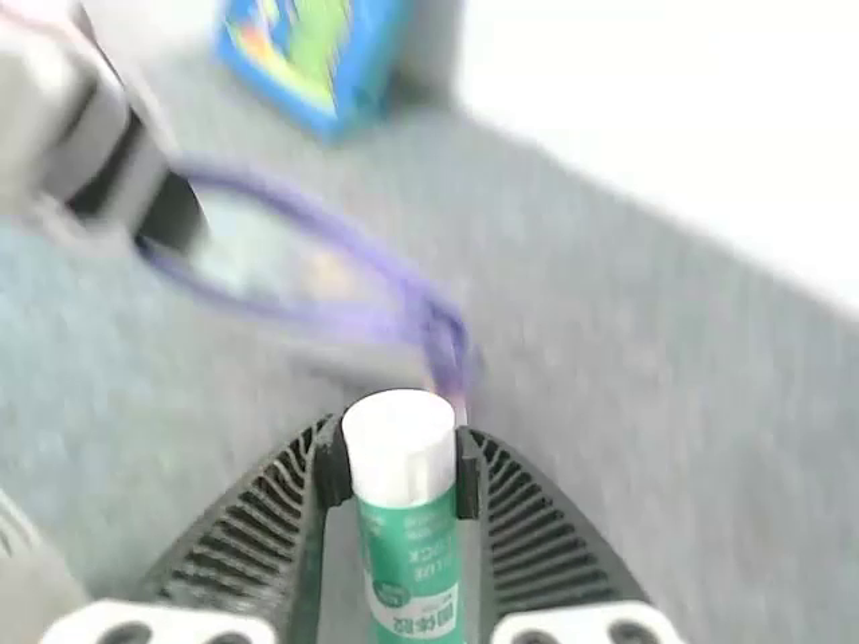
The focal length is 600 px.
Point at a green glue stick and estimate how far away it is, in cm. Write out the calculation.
Pixel: (410, 544)
Edges: (358, 519), (456, 515)
Span in the image = √((456 − 358)² + (519 − 515)²) = 98 px
Real span ≈ 2.0 cm
Distance = focal length × real span ÷ span in the image = 600 × 2.0 ÷ 98 = 12.2 cm
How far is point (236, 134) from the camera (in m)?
0.562
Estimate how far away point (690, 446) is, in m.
0.371
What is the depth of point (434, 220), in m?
0.497
